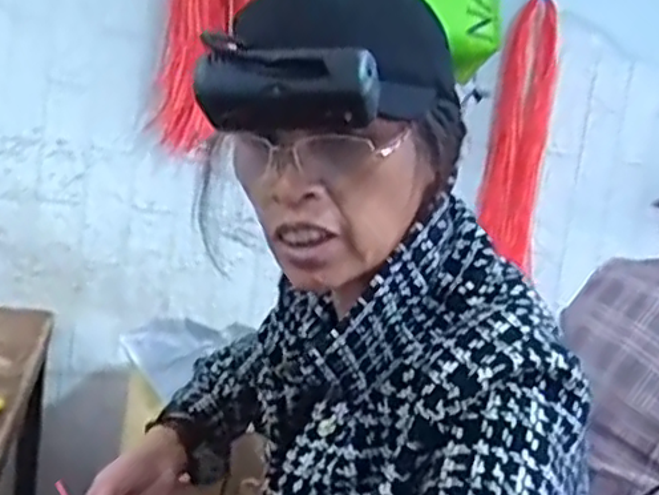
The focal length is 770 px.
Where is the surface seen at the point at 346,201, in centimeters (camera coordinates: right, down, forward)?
(1.2, -3.2, 53.8)

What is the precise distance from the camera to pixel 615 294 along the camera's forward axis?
3.658 ft

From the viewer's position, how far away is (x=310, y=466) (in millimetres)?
599

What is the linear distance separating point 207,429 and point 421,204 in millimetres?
454

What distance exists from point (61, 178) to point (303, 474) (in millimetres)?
1006

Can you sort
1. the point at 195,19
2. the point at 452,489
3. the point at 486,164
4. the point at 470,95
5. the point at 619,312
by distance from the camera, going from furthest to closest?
1. the point at 486,164
2. the point at 470,95
3. the point at 195,19
4. the point at 619,312
5. the point at 452,489

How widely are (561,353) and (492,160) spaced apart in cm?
133.6

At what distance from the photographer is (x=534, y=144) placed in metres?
1.791

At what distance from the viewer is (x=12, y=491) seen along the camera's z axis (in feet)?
5.101

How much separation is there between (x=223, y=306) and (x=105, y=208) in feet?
0.971

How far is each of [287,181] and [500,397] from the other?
199 millimetres

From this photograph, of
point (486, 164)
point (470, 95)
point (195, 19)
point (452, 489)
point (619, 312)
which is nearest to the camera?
point (452, 489)

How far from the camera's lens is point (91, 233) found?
4.812 ft

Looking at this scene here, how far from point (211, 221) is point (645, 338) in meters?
0.804

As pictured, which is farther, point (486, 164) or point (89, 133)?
point (486, 164)

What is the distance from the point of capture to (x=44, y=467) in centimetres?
153.8

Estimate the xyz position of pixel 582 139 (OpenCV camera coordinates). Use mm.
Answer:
(623, -267, 1921)

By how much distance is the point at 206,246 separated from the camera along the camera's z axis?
4.925ft

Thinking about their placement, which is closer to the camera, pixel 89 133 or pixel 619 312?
pixel 619 312

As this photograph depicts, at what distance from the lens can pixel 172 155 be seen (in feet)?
4.834

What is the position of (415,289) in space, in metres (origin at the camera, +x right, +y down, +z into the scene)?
(0.065, 0.032, 0.593)

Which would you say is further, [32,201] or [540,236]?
[540,236]

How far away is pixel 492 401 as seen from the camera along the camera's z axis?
503mm
